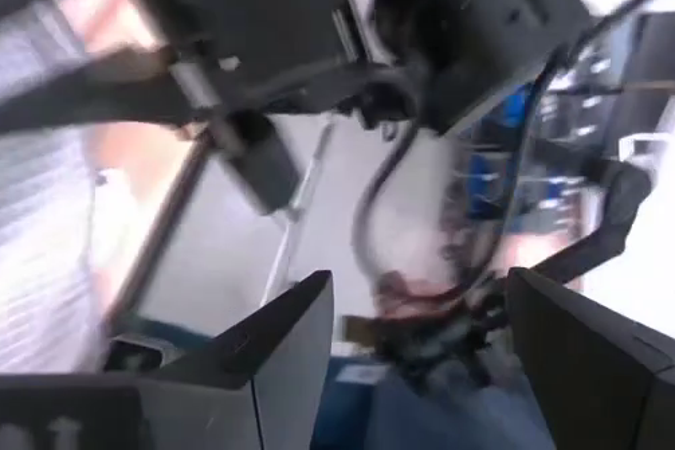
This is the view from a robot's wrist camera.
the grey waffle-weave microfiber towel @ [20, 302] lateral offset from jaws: 0.191 m left
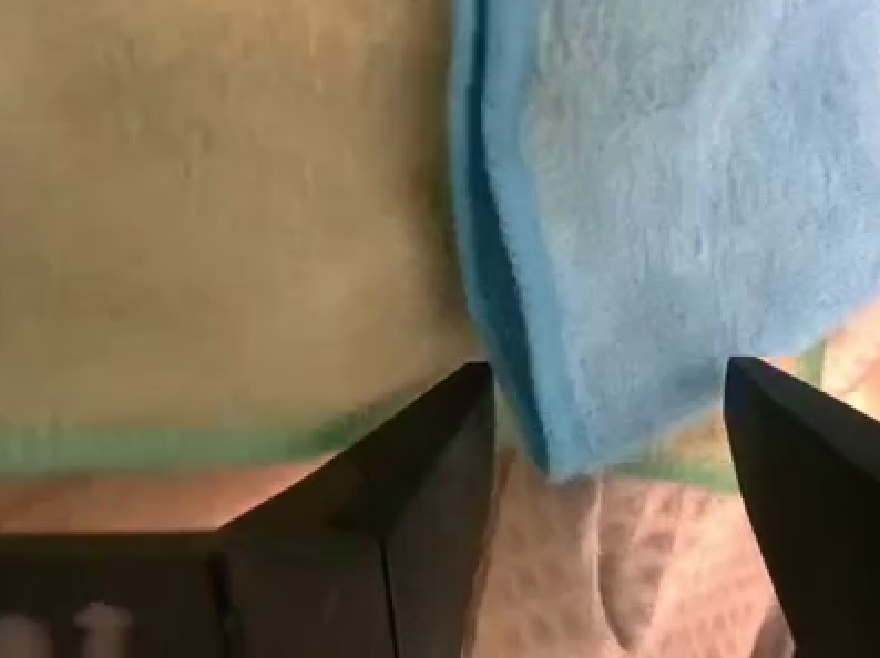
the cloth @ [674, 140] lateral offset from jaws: 0.011 m right
